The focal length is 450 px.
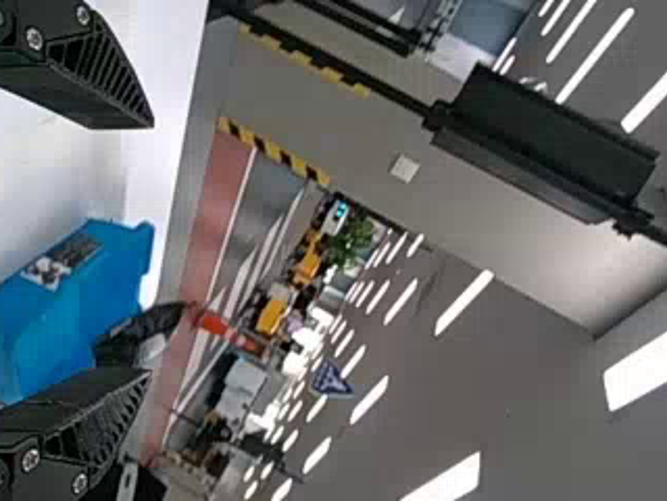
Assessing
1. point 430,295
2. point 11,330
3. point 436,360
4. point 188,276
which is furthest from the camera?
point 430,295

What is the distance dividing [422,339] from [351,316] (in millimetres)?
4026

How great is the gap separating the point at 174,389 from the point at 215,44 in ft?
16.54

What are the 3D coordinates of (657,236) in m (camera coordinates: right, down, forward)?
(1.124, -0.047, 1.605)

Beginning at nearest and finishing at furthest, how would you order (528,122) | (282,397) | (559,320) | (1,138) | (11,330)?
(1,138) → (11,330) → (528,122) → (559,320) → (282,397)

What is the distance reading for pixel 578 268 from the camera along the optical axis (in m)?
2.61

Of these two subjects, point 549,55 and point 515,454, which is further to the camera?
point 549,55

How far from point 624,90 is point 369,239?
20.659 ft

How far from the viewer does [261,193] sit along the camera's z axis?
15.992ft

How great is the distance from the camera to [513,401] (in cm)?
336.8

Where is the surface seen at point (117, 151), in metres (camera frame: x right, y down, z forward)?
(-0.279, -0.128, 0.568)

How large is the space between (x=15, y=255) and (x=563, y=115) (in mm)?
1677

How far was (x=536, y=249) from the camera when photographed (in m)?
2.62

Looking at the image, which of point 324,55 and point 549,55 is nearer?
point 324,55

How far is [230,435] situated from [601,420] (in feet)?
25.06

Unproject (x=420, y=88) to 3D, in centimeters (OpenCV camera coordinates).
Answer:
(48.2, -90.8, 254.6)

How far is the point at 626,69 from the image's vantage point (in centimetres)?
448.6

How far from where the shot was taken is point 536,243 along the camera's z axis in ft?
8.54

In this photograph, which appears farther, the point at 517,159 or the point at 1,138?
the point at 517,159

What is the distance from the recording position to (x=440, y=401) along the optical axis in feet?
14.91

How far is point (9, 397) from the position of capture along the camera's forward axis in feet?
1.66

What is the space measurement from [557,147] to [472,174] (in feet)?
2.90

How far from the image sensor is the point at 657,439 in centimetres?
208.4
